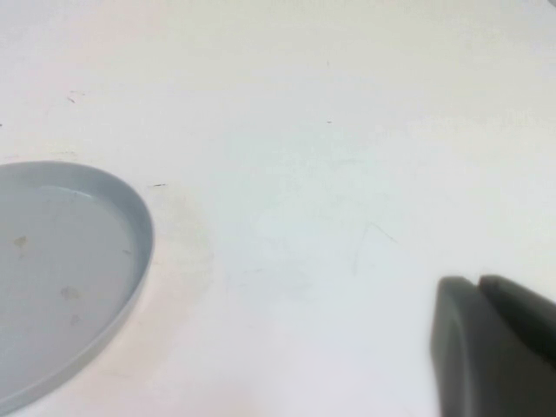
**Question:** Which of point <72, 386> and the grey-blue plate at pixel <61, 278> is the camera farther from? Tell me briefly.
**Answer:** the grey-blue plate at pixel <61, 278>

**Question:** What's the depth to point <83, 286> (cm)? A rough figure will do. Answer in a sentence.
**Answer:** Point <83, 286> sits about 30 cm away.

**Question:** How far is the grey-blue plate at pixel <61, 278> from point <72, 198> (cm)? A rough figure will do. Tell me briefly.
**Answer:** Straight line: 7 cm.

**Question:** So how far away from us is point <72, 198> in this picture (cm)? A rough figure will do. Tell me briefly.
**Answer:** Approximately 35 cm.

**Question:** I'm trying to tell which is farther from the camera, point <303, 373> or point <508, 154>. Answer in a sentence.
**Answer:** That would be point <508, 154>.

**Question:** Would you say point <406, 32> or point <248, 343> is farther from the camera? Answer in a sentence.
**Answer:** Point <406, 32> is deeper.

